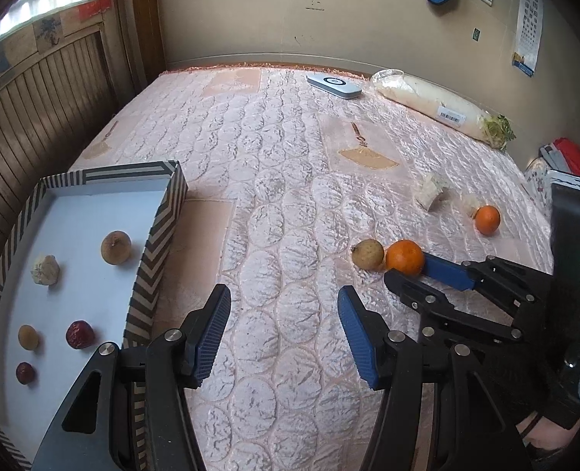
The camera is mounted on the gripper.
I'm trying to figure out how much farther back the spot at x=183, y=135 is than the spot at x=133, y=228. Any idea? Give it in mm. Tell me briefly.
82mm farther.

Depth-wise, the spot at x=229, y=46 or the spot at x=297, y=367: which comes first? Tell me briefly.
The spot at x=297, y=367 is closer.

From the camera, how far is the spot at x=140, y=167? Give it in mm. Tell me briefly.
Its depth is about 180mm.

